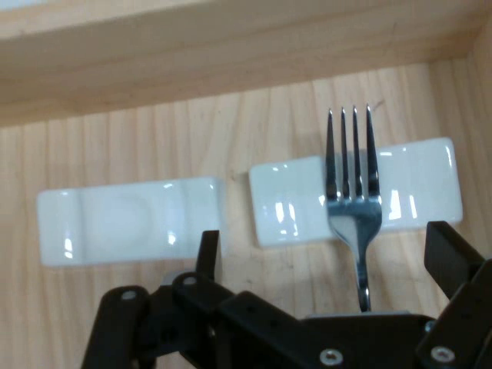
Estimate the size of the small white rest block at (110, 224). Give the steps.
Real size ≈ 10.2 cm
Opposite edges: (39, 230), (225, 215)
Size in the image = sqrt((225 - 39)^2 + (230 - 215)^2) = 187 px
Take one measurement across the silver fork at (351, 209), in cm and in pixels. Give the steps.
Real size ≈ 2.5 cm
Opposite edges: (328, 211), (381, 207)
Size in the image = sqrt((381 - 328)^2 + (211 - 207)^2) = 53 px
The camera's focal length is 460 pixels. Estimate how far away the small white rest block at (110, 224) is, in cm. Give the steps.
Distance from the camera = focal length * real size / size in the image = 460 * 10.2 / 187 = 25.1 cm
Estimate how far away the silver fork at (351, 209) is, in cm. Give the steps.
Distance from the camera = focal length * real size / size in the image = 460 * 2.5 / 53 = 21.7 cm
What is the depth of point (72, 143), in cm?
28.5
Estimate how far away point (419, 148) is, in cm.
23.1
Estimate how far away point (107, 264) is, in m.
0.263
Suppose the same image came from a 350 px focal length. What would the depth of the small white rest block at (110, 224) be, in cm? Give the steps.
Distance from the camera = focal length * real size / size in the image = 350 * 10.2 / 187 = 19.1 cm
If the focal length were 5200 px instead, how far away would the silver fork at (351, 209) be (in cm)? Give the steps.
Distance from the camera = focal length * real size / size in the image = 5200 * 2.5 / 53 = 245.3 cm
